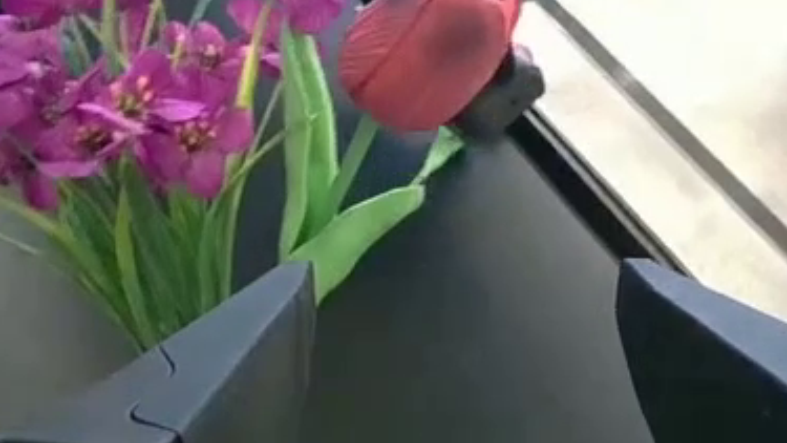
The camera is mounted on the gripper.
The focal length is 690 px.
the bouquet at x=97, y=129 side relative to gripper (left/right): Left.
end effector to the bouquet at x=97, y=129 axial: 0.092 m.
